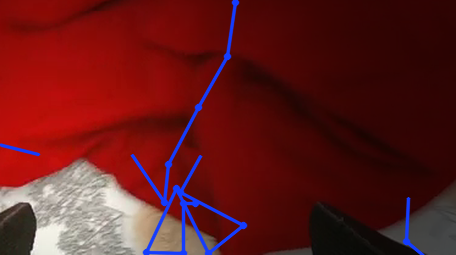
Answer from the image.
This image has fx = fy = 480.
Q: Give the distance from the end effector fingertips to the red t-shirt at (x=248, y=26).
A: About 4.4 inches
